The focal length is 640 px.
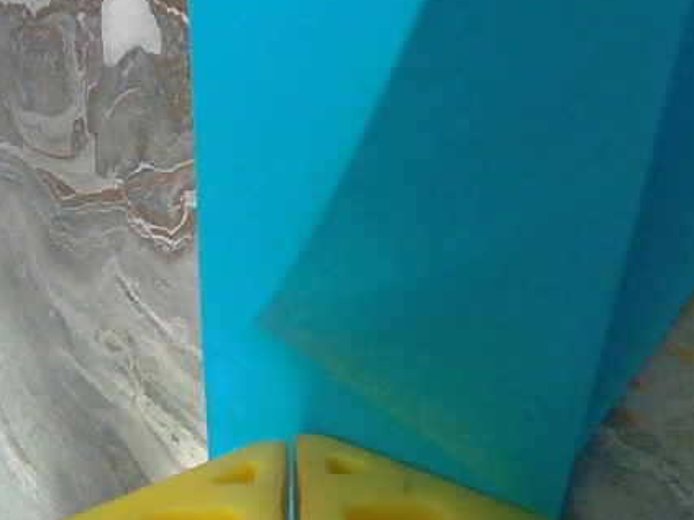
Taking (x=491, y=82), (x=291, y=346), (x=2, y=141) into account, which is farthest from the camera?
(x=2, y=141)

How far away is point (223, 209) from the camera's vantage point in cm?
9.6

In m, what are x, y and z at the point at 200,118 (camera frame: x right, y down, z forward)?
(-0.022, -0.021, 0.095)

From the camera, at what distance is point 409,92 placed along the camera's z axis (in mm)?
69

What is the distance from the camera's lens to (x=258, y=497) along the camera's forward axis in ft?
0.24

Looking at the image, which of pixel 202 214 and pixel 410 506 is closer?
pixel 410 506

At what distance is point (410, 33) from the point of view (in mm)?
67

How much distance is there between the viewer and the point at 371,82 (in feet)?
0.24

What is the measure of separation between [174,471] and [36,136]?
86 millimetres

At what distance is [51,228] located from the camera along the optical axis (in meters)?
0.15

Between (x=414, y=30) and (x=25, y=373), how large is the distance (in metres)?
0.18

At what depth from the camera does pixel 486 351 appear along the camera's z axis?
0.230 feet

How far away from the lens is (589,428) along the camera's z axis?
0.215 ft

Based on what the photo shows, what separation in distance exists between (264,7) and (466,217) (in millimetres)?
39

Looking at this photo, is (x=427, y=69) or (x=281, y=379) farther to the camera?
(x=281, y=379)

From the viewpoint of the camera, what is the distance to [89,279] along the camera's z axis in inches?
5.68

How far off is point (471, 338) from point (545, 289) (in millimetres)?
11

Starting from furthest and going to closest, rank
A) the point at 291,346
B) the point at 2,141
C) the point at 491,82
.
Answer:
the point at 2,141 > the point at 291,346 > the point at 491,82

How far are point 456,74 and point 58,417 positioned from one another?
162mm

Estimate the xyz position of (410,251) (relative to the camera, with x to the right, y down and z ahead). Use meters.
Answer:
(0.007, -0.001, 0.074)

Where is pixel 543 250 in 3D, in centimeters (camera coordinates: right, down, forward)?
(1.9, -0.1, 6.3)

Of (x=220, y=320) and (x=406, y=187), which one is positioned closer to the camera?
(x=406, y=187)
